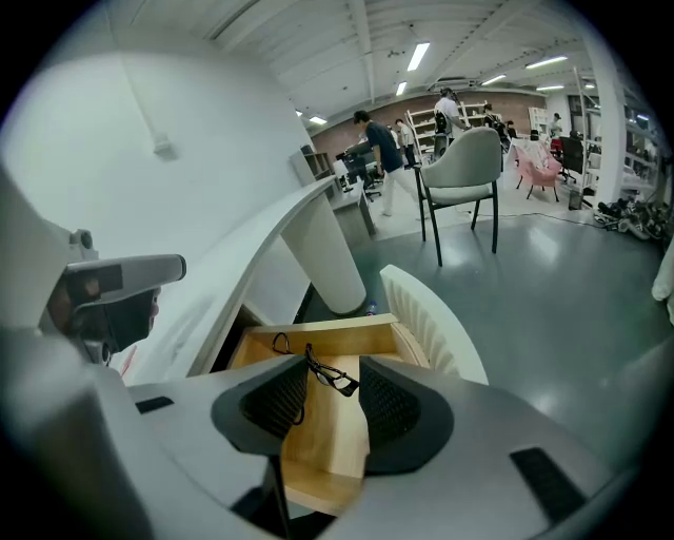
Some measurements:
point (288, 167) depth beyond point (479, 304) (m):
0.573
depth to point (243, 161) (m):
0.823
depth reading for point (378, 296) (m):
1.030
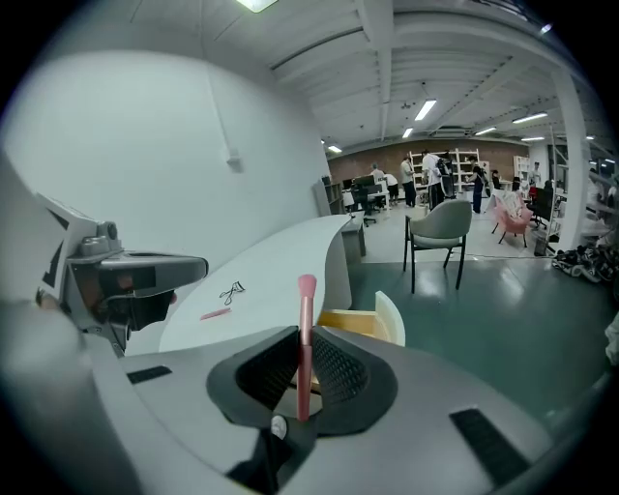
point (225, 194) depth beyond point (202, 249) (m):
0.107
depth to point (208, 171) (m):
0.640
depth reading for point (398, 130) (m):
3.568
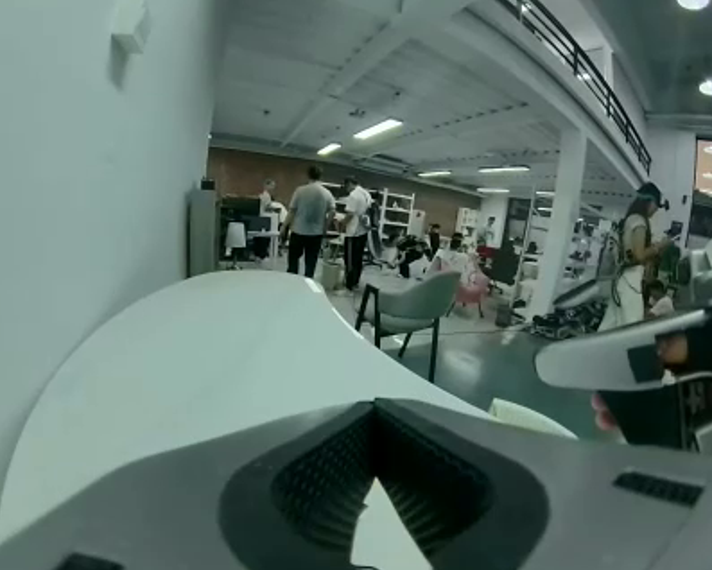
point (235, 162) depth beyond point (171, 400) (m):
4.492
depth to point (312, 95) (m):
3.346
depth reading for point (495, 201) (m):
5.119
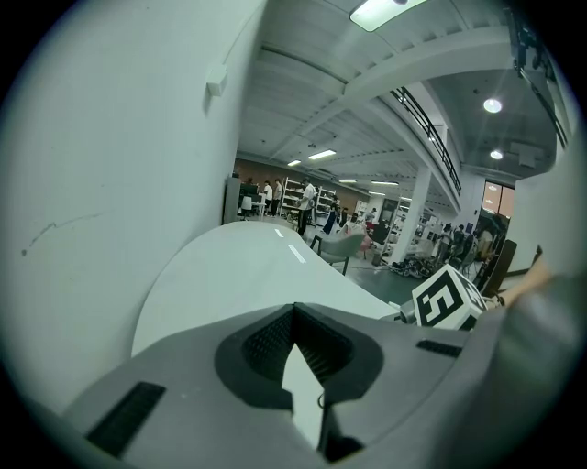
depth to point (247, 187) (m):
3.805
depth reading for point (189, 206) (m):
0.444
